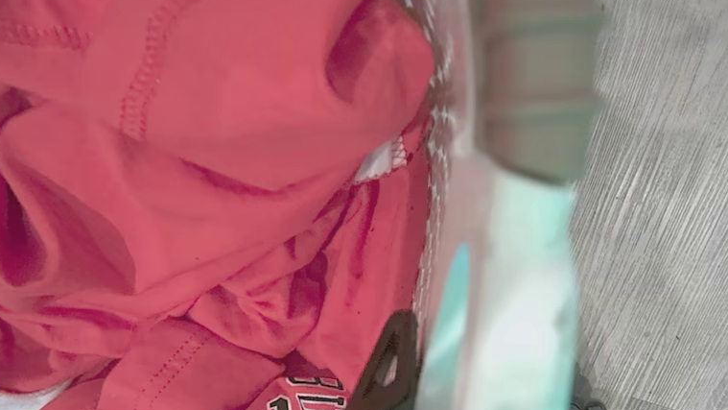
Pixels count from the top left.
Input: How far is the spot at 6,265 located from the spot at 298,311? In cm, please.
Output: 9.5 cm
Input: What's the 3D distance the spot at 148,361 to the spot at 677,226? In cm, please.
Output: 39.5 cm
Input: Which is the closer of the two, the spot at 677,226 or the spot at 148,361?
Output: the spot at 148,361
